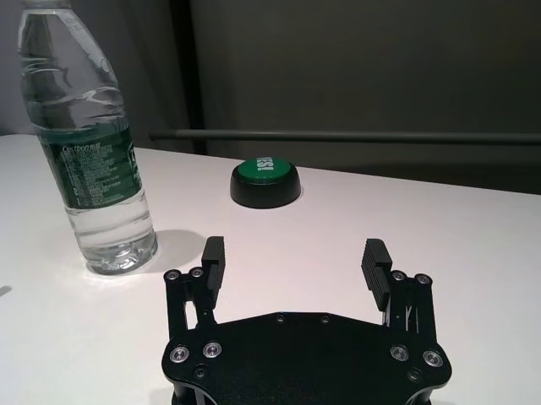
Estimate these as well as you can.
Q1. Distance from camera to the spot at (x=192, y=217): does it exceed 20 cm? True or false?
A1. True

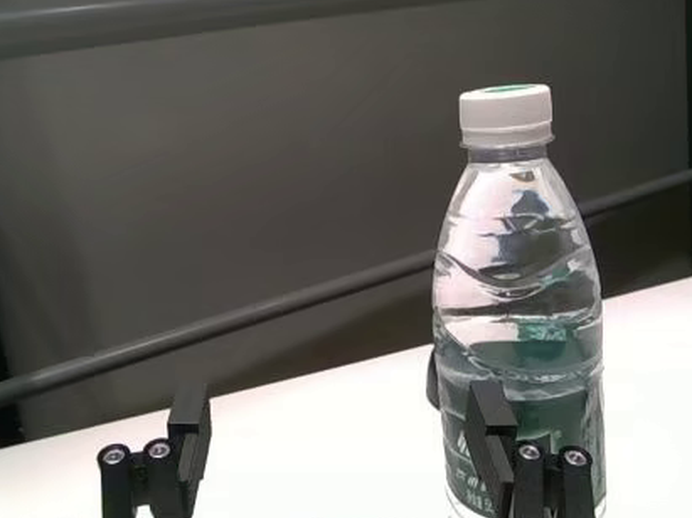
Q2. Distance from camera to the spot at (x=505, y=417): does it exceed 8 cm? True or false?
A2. True

